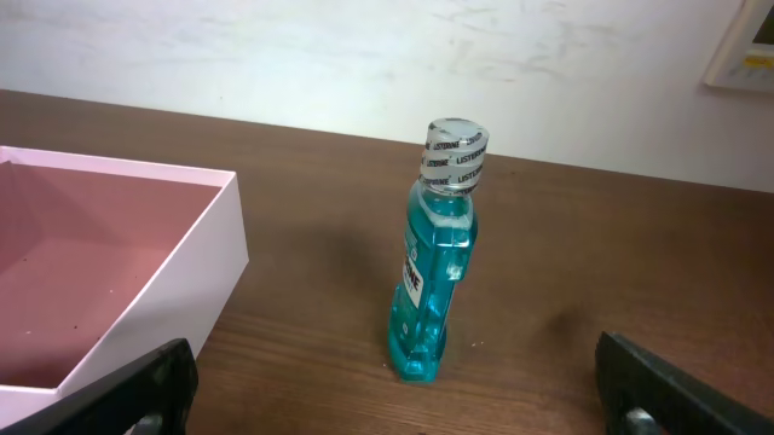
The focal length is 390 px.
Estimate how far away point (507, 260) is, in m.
0.401
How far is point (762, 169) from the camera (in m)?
0.582
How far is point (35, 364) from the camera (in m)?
0.260
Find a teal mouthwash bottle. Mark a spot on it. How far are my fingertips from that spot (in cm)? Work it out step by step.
Where the fingertips would meet: pixel (382, 360), depth ≈ 9.5 cm
Teal mouthwash bottle: pixel (433, 261), depth ≈ 21.1 cm
Forward = object depth - fingertip depth = 21.1 - 9.5 = 11.6 cm
Right of the fingertips ≈ 2.7 cm
Down from the fingertips ≈ -1.0 cm
Total distance = sqrt(forward^2 + right^2 + down^2) = sqrt(11.6^2 + 2.7^2 + (-1.0)^2) = 12.0 cm
